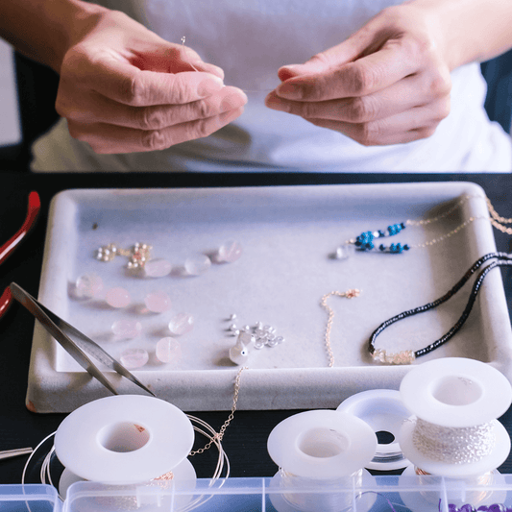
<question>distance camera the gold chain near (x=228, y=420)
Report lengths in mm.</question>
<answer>546</answer>
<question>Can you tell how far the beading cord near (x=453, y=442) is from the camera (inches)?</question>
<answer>17.7</answer>
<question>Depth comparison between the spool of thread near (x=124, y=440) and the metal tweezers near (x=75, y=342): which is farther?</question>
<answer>metal tweezers</answer>
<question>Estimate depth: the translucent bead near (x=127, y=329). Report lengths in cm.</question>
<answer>60.5</answer>
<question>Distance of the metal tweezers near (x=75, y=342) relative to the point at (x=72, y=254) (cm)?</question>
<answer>12.3</answer>
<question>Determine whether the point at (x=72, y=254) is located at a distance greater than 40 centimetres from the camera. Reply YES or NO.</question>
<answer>YES</answer>
